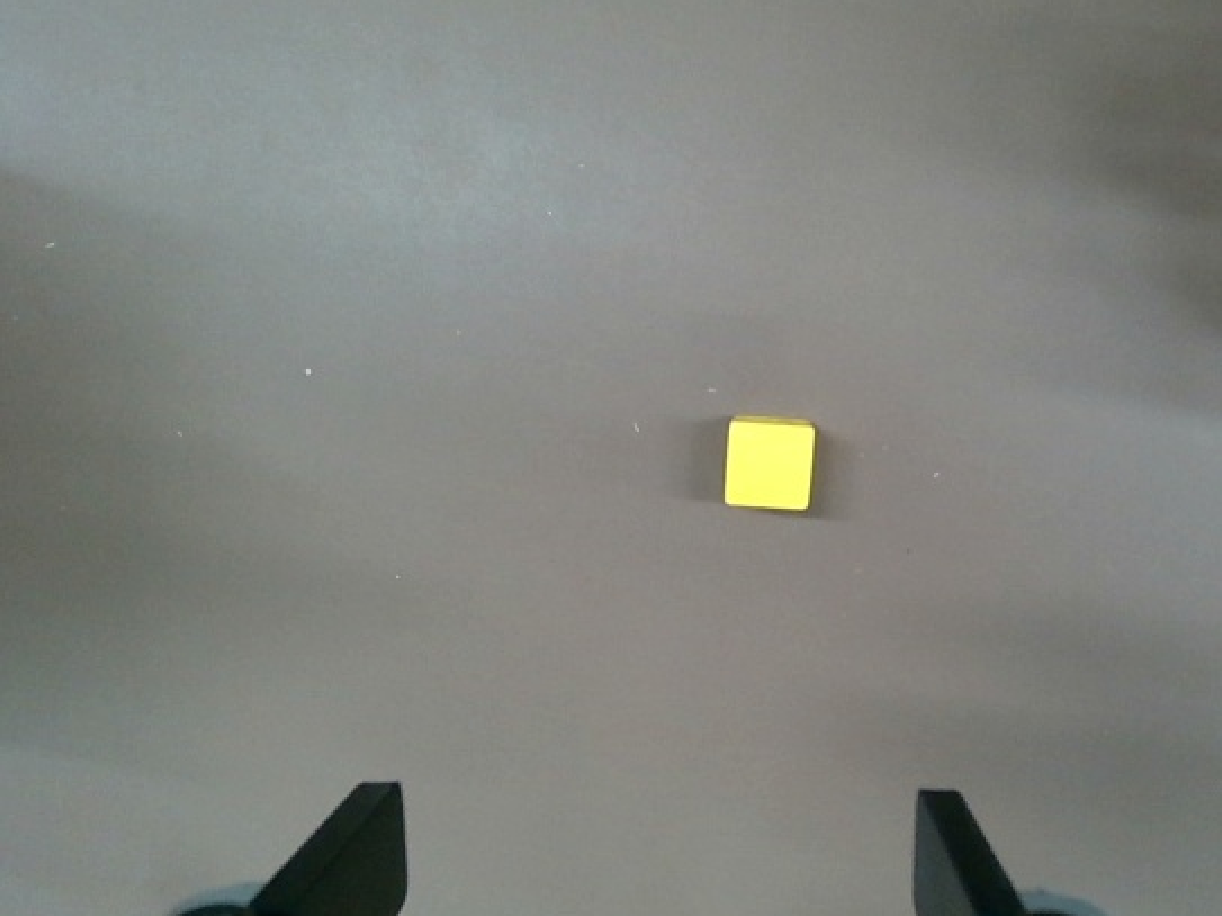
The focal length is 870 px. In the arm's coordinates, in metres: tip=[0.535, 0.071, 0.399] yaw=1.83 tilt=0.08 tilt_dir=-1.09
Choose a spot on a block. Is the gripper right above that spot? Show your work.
Block: pixel (766, 464)
Where the gripper would land: (752, 510)
Gap right in the picture ≈ 0.009 m
Gap up in the picture ≈ 0.029 m
Picture right, in the arm's axes = (cos(yaw), sin(yaw)) = (cos(1.83), sin(1.83)) = (-0.256, 0.967)
Picture up, in the arm's axes = (-sin(yaw), cos(yaw)) = (-0.967, -0.256)
Move = gap right × picture right + gap up × picture up = 0.009 × (-0.256, 0.967) + 0.029 × (-0.967, -0.256) = (-0.030, 0.001) m
New position = tip + move = (0.535, 0.071) + (-0.030, 0.001) = (0.505, 0.072) m
Distance to move = √((-0.030)² + 0.001²) = 0.030 m
Lined up (within 0.02 m)? 0.030 ≥ 0.02, so no
